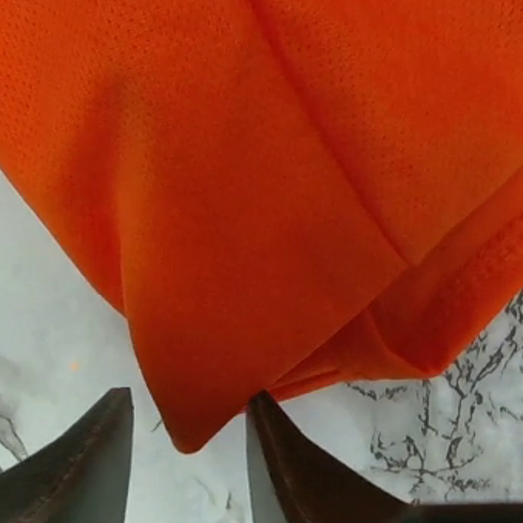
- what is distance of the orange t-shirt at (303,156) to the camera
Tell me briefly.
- That's 12.6 cm.
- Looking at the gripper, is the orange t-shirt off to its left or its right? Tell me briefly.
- Going by the photo, right.
